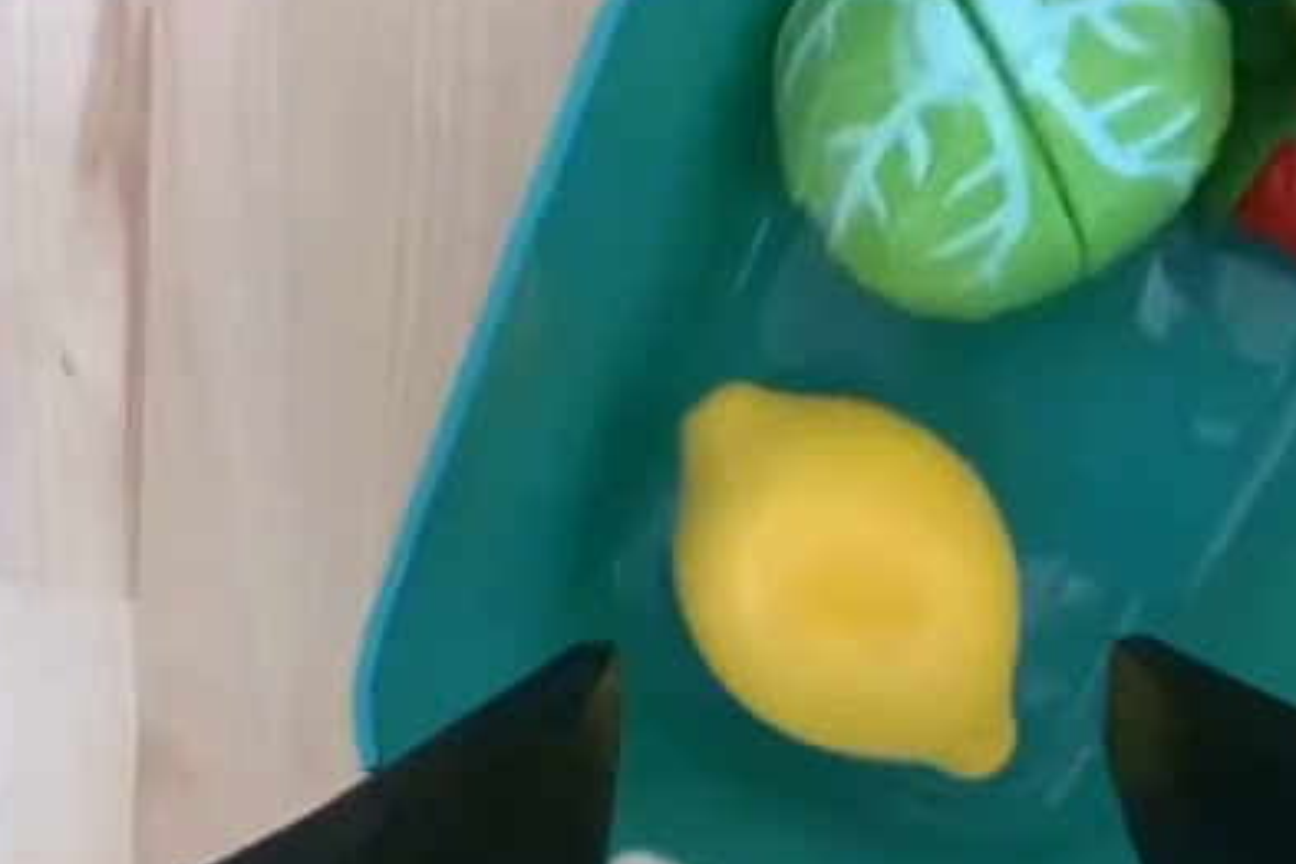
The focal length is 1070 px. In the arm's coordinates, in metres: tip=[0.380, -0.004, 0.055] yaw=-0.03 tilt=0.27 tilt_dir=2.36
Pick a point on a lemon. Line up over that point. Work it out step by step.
Lemon: pixel (849, 591)
Going straight down, the gripper lands at: (873, 644)
Gap right in the picture ≈ -0.003 m
Gap up in the picture ≈ 0.006 m
Picture right, in the arm's axes = (cos(yaw), sin(yaw)) = (cos(-0.03), sin(-0.03)) = (1.000, -0.030)
Picture up, in the arm's axes = (-sin(yaw), cos(yaw)) = (0.030, 1.000)
Move = gap right × picture right + gap up × picture up = -0.003 × (1.000, -0.030) + 0.006 × (0.030, 1.000) = (-0.003, 0.006) m
New position = tip + move = (0.380, -0.004) + (-0.003, 0.006) = (0.377, 0.002) m
Length of the move = √((-0.003)² + 0.006²) = 0.007 m
Lined up to begin with (within 0.02 m)? 0.007 < 0.02, so yes
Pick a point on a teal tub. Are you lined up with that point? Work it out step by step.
Teal tub: pixel (525, 565)
Going straight down, the gripper lands at: (873, 644)
Gap right in the picture ≈ -0.048 m
Gap up in the picture ≈ 0.004 m
Picture right, in the arm's axes = (cos(yaw), sin(yaw)) = (cos(-0.03), sin(-0.03)) = (1.000, -0.030)
Picture up, in the arm's axes = (-sin(yaw), cos(yaw)) = (0.030, 1.000)
Move = gap right × picture right + gap up × picture up = -0.048 × (1.000, -0.030) + 0.004 × (0.030, 1.000) = (-0.048, 0.005) m
New position = tip + move = (0.380, -0.004) + (-0.048, 0.005) = (0.332, 0.001) m
Length of the move = √((-0.048)² + 0.005²) = 0.048 m
Lined up (within 0.02 m)? 0.048 ≥ 0.02, so no
